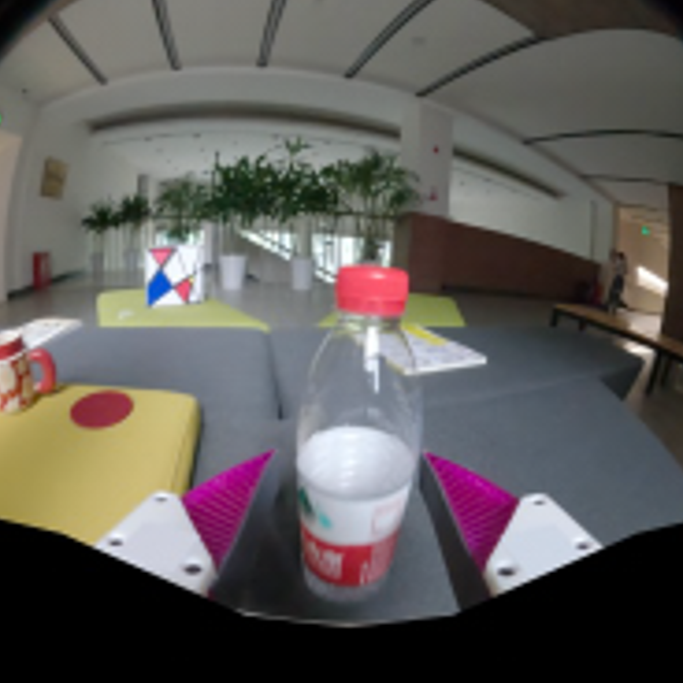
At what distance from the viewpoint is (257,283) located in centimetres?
439.3

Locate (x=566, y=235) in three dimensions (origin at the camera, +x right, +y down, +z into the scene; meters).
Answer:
(6.342, -2.960, 7.189)

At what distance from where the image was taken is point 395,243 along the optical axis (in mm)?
4768

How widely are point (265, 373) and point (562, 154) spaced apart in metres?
6.762

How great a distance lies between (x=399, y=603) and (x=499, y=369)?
0.614 metres

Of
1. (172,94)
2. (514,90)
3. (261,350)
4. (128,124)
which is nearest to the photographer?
(261,350)

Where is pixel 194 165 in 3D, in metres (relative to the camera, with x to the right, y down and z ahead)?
(-4.068, -4.801, 7.286)

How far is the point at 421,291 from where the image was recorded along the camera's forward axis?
15.461 ft

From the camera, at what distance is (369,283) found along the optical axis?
0.129 m

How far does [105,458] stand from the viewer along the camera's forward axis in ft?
0.745

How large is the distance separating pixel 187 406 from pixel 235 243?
5.268 m

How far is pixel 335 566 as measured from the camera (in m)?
0.165

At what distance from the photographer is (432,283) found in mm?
4720

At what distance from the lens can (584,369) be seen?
2.333 feet

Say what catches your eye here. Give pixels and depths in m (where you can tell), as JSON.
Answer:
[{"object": "yellow mat", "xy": [64, 451]}, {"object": "red mug", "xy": [16, 369]}, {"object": "grey table", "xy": [566, 439], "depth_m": 0.385}, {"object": "clear plastic water bottle", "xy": [358, 439]}]

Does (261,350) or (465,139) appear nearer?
(261,350)

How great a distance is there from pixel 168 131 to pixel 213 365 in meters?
6.783

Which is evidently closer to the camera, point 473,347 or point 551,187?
point 473,347
